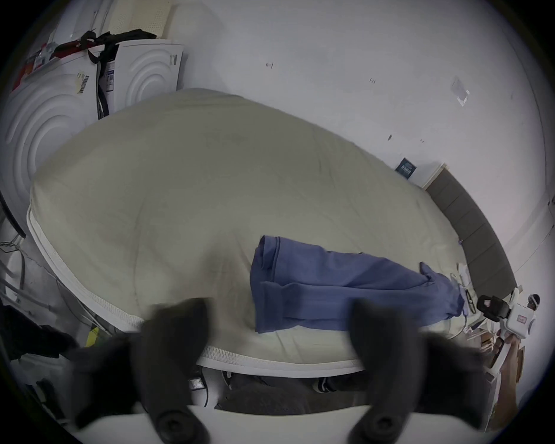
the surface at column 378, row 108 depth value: 84.6 cm.
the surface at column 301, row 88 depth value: 85.2 cm.
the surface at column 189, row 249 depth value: 21.0 cm.
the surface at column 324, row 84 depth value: 81.1 cm.
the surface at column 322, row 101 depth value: 89.4 cm.
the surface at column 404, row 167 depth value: 110.0 cm.
